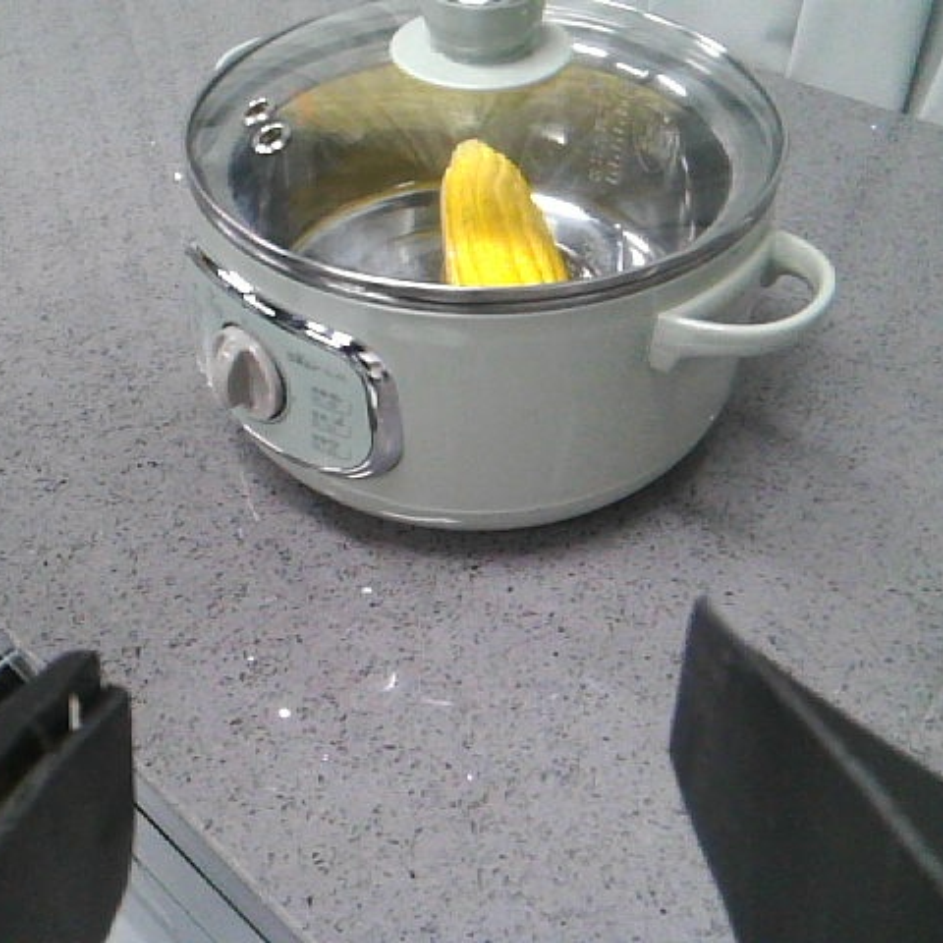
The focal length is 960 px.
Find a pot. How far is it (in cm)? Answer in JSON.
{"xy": [433, 403], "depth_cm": 34.4}
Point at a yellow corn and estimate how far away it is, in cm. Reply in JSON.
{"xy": [498, 240], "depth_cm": 41.2}
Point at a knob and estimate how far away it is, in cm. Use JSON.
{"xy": [246, 382], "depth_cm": 37.4}
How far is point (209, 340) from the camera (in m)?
0.392
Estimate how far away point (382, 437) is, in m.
0.356
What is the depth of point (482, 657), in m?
0.381
